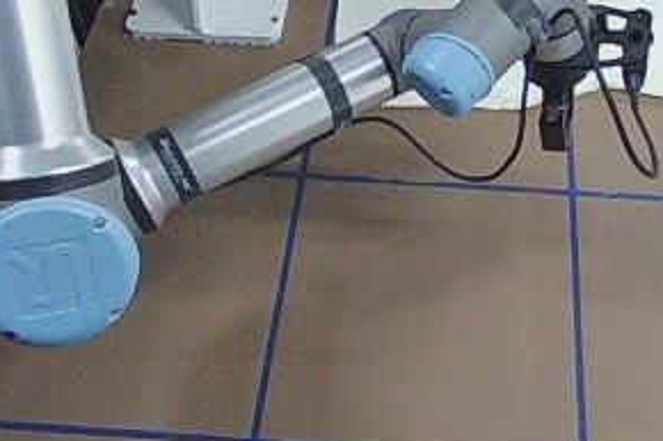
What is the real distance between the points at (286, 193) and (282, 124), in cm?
44.4
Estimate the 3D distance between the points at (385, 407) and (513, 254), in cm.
28.2
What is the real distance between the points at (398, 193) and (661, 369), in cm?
43.5
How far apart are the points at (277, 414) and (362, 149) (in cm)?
42.5
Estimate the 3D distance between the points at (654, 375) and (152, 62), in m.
0.918
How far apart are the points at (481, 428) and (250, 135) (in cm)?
47.5
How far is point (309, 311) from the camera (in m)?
1.119
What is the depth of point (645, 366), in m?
1.076
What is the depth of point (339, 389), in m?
1.060
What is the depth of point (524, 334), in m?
1.104
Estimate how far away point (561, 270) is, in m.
1.158
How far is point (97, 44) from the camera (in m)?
1.400
